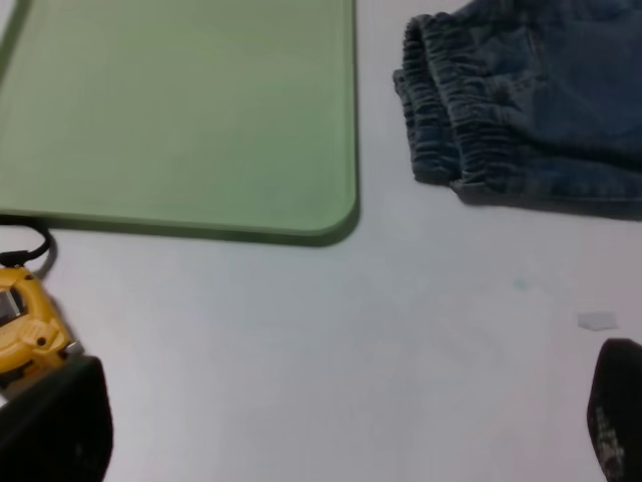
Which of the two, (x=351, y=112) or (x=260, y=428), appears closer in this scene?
(x=260, y=428)

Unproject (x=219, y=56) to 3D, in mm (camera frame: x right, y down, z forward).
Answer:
(-86, -152, 496)

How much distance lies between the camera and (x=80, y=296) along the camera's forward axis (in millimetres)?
372

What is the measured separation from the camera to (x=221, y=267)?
15.52 inches

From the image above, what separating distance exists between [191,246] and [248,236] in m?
0.038

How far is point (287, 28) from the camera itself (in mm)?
525

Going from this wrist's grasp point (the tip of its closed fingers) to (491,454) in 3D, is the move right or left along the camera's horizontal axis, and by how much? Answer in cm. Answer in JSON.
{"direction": "right", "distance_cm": 9.0}

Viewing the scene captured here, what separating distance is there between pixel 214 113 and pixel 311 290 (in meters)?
0.165

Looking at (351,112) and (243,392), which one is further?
(351,112)

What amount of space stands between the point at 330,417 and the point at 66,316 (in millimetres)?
167

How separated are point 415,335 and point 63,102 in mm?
305

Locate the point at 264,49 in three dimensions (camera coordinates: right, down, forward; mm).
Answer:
(-51, -161, 507)

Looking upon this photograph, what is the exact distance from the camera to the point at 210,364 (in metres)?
0.357

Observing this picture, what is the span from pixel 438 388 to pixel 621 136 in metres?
0.235

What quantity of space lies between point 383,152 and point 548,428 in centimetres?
22.4

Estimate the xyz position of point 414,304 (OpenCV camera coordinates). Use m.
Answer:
(0.058, 0.039, 0.395)

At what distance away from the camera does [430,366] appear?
1.219ft

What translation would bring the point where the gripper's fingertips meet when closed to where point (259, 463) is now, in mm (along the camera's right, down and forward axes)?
(-39, 87, 204)

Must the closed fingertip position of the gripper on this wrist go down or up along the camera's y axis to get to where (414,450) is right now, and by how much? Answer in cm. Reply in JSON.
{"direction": "down", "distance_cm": 8.5}

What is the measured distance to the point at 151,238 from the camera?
0.401 metres

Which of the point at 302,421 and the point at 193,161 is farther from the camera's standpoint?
the point at 193,161

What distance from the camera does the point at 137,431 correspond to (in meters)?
0.331

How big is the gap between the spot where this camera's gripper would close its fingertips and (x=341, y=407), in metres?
0.236

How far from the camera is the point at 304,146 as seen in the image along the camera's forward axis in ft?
1.494

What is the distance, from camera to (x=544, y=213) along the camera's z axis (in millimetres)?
447
